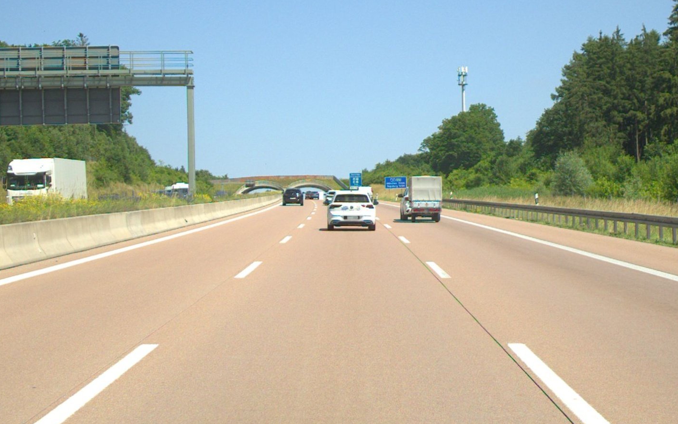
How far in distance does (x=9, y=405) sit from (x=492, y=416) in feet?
11.1

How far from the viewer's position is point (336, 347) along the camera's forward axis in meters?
15.7

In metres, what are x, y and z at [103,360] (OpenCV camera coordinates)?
(-2.07, 1.29, 14.50)

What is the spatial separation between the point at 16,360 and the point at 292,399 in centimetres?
355

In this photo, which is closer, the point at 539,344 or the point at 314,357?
the point at 314,357

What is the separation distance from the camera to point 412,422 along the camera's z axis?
10724 mm

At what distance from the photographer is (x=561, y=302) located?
853 inches

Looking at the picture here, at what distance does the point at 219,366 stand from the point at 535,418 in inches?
152

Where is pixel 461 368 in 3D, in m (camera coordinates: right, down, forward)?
(1.04, 1.30, 13.79)

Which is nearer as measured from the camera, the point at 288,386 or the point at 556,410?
the point at 556,410

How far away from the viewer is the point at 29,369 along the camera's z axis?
1375 centimetres

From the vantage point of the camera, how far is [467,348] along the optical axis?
1553 cm

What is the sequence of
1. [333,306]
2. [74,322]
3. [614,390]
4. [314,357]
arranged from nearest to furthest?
1. [614,390]
2. [314,357]
3. [74,322]
4. [333,306]

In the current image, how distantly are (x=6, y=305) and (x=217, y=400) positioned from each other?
31.6 ft

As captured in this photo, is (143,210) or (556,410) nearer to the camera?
(556,410)

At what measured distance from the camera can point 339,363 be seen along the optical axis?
14.2m

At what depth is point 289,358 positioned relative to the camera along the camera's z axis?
14.7m

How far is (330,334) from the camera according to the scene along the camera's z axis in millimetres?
16922

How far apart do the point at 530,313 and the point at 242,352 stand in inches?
219

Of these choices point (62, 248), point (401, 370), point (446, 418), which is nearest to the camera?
point (446, 418)

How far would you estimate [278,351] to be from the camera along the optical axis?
597 inches

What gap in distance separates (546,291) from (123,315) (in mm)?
7298

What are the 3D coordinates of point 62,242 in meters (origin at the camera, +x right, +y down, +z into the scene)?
(-6.03, 0.66, 36.05)
